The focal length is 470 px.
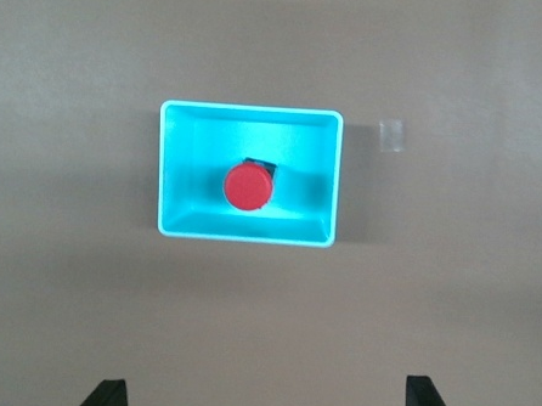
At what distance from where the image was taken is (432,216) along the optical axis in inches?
17.25

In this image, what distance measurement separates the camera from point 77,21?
0.444m

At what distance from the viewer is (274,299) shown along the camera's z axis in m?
0.461

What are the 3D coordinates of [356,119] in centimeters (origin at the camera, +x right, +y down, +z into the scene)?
(8.0, -7.7, 43.3)

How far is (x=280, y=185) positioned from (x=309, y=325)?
0.141 m

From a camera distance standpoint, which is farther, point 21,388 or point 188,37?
point 21,388

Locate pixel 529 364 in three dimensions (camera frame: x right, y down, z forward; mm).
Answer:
(256, 160, 448)

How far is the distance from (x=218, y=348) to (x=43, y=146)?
25.8 centimetres

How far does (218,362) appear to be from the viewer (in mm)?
474

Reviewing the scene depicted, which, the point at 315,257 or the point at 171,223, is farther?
the point at 315,257

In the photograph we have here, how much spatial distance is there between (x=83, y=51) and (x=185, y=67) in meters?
0.096

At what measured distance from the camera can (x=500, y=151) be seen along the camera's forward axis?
425 millimetres

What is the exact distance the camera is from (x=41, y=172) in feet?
1.525

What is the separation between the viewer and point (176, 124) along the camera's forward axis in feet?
1.320

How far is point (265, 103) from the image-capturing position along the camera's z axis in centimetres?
43.8

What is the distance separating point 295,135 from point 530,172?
8.74 inches

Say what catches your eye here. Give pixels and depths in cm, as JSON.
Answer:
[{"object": "red button", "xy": [248, 186], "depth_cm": 37.0}, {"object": "tray", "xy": [198, 206], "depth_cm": 45.5}]

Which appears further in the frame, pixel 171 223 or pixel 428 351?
pixel 428 351
